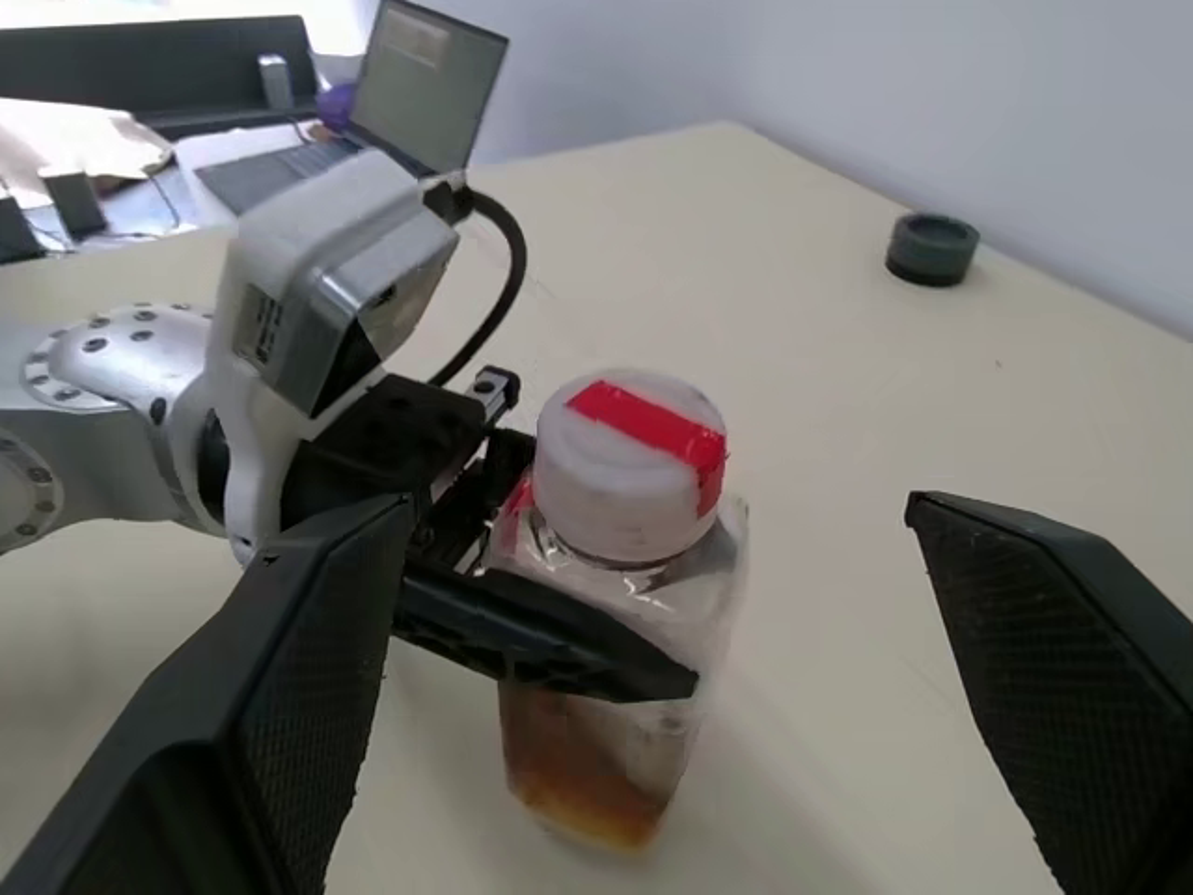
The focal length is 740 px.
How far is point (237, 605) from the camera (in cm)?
6.9
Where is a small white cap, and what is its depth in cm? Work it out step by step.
Pixel: (630, 442)
Opposite edges: (537, 454), (720, 480)
Size in the image = sqrt((720 - 537)^2 + (480 - 454)^2) = 185 px
Real size ≈ 3.6 cm
Depth = focal length * real size / size in the image = 740 * 3.6 / 185 = 14.4 cm
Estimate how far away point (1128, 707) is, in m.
0.063
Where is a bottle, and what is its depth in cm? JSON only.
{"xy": [619, 521], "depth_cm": 14.1}
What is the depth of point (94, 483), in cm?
22.0
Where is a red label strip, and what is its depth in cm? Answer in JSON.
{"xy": [698, 446], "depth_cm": 14.3}
